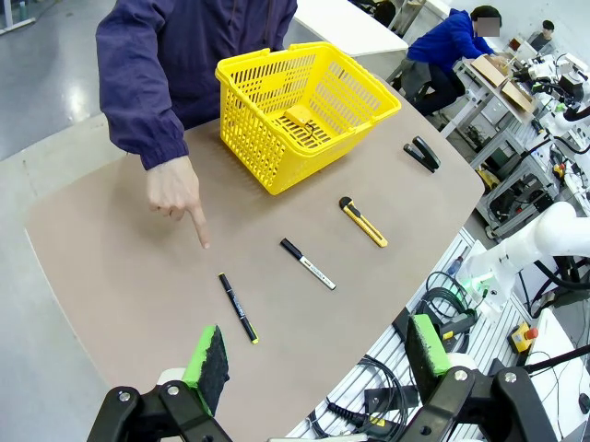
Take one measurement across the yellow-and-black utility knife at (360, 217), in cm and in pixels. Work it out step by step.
Real span ≈ 14.6 cm
Edge pixels: (341, 198), (386, 244)
Apparent span = √((386 − 341)² + (244 − 198)²) = 64 px
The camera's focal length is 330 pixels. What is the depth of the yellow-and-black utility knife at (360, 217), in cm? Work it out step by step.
Distance = focal length × real span / apparent span = 330 × 14.6 / 64 = 75.3 cm
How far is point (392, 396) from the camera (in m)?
0.72
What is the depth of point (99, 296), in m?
0.47
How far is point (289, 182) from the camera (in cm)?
65.9
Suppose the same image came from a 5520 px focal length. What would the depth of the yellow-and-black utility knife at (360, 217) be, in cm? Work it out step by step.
Distance = focal length × real span / apparent span = 5520 × 14.6 / 64 = 1259.2 cm
